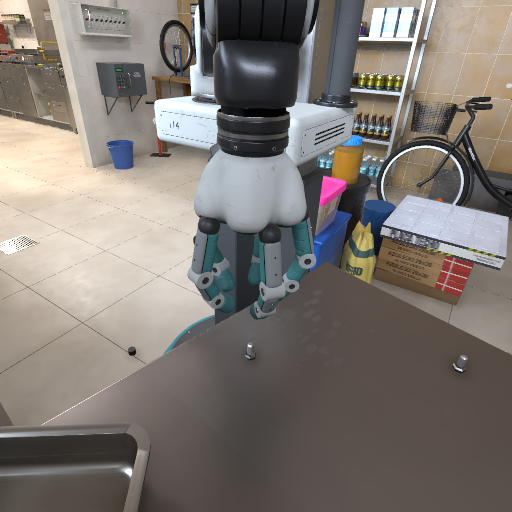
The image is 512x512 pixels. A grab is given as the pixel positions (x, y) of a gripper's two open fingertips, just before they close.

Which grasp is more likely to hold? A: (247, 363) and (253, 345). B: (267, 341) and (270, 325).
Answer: A

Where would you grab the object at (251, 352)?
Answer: [[230, 348], [270, 362]]

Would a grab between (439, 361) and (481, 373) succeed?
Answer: Yes

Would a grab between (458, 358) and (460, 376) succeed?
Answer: Yes

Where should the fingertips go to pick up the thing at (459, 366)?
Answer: [[435, 359], [485, 375]]

